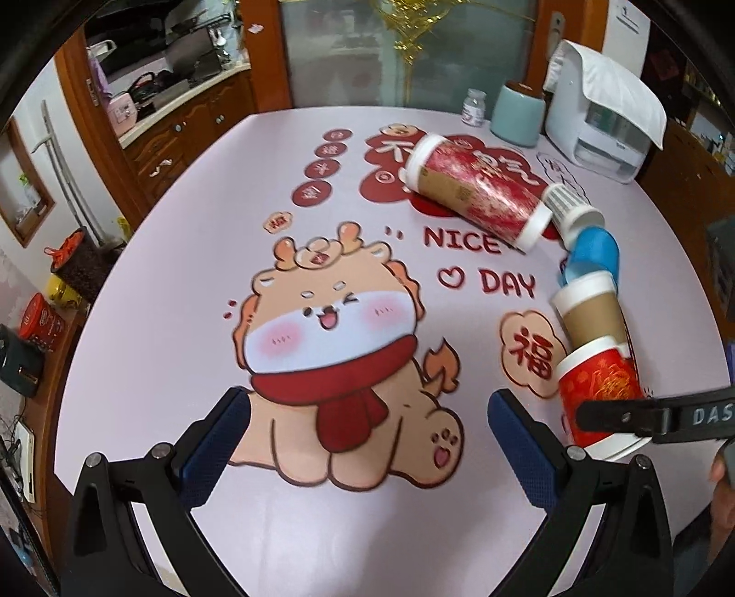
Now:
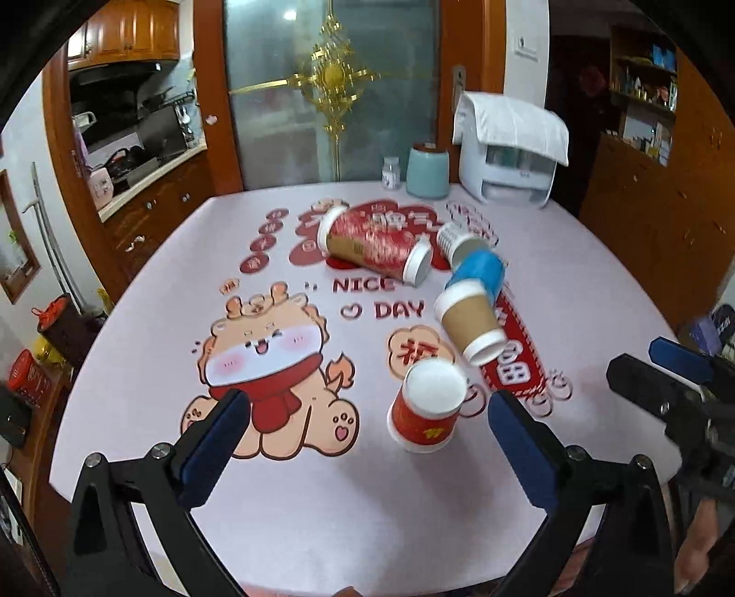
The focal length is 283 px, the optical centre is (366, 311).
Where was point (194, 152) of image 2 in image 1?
[230, 73]
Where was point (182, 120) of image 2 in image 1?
[216, 42]
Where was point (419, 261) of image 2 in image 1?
[541, 226]
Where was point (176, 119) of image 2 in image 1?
[210, 41]
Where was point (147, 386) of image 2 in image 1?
[162, 364]
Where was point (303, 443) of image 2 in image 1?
[390, 470]
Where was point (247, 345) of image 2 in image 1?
[306, 312]
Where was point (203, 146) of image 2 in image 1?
[241, 67]
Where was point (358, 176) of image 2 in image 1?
[431, 105]
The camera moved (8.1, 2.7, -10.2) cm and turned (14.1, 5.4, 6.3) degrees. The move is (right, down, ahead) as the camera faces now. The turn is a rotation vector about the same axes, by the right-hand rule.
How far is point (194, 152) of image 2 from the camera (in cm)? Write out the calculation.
Same point in image 1: (230, 73)
Lens distortion: too large to triangulate
Depth ≈ 164.5 cm
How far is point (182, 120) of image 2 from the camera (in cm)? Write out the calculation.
Same point in image 1: (216, 42)
Lens distortion: too large to triangulate
Depth ≈ 159.1 cm
